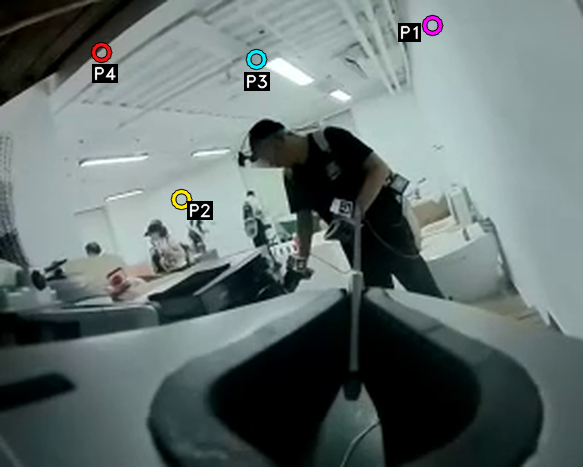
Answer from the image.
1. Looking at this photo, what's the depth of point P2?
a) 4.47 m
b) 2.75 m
a)
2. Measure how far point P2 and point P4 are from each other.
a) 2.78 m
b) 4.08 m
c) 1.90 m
a)
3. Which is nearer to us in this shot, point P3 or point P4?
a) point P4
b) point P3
a)
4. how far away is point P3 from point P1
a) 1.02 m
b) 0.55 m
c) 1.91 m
c)
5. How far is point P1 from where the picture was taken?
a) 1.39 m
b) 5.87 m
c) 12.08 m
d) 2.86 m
a)
